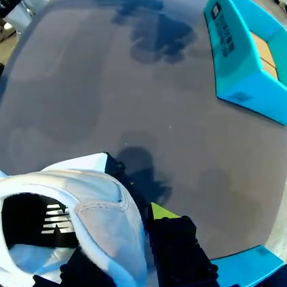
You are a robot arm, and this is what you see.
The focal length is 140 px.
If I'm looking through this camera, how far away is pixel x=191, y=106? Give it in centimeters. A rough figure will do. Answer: around 27 centimeters
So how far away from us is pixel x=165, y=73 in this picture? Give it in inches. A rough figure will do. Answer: around 11 inches
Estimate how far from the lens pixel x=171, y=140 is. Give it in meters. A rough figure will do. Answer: around 0.26 meters
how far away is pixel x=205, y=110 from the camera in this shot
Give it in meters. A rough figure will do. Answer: around 0.27 meters
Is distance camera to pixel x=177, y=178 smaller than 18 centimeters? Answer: no
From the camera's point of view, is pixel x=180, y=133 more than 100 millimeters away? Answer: yes
